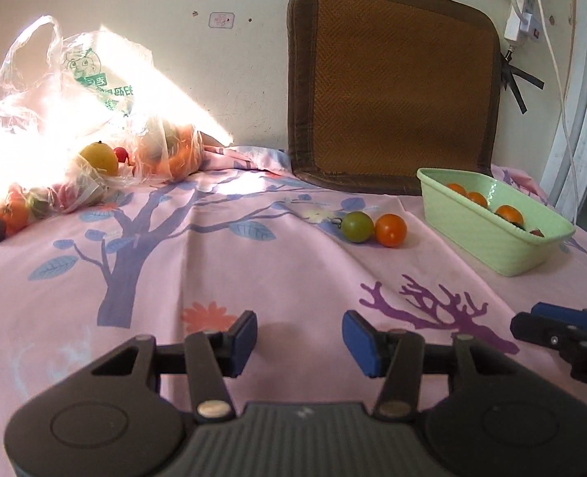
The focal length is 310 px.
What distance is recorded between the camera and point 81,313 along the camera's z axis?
0.498ft

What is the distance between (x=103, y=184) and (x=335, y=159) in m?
0.317

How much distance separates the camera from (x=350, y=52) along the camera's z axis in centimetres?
36.9

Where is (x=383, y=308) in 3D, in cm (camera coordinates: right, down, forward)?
(5.6, 4.4, 18.3)

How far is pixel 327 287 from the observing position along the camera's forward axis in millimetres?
204

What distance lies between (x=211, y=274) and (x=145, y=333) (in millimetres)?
64

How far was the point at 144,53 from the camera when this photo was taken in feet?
1.075

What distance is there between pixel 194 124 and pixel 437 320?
0.392 m

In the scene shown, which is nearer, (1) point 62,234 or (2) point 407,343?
(2) point 407,343

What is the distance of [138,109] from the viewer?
32.2 centimetres

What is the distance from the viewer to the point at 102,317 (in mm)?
153

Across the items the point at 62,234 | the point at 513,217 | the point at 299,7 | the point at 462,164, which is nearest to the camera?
the point at 62,234

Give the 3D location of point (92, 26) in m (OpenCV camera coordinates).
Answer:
(-0.287, -0.302, 0.282)

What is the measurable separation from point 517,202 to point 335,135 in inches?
10.97

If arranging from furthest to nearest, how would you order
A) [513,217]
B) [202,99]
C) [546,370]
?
[202,99] → [513,217] → [546,370]

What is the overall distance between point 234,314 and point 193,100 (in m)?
0.336

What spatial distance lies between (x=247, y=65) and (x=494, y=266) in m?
0.387

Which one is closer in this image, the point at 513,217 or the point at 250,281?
the point at 250,281

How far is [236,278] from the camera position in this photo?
0.660ft

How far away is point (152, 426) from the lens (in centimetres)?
5.0

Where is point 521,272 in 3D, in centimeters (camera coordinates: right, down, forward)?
(22.5, 3.3, 23.8)

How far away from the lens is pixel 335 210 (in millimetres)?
312

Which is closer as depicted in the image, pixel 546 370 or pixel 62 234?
pixel 546 370
